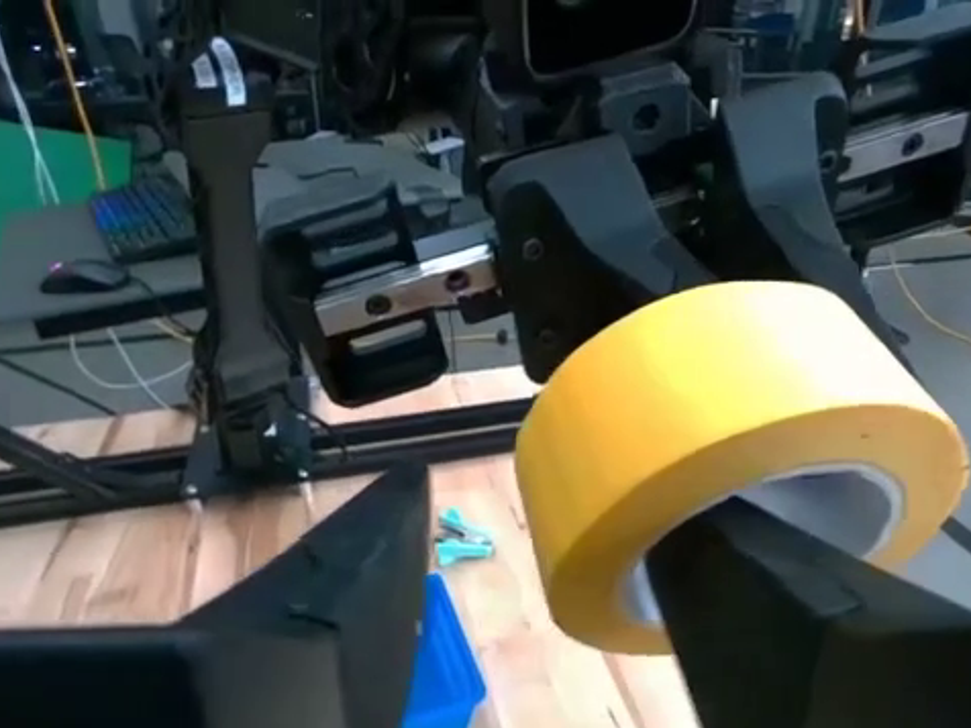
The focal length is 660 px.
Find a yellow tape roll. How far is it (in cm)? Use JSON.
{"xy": [737, 394], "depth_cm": 7.9}
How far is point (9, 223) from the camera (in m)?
1.24
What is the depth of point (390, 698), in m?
0.08
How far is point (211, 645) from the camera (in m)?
0.04
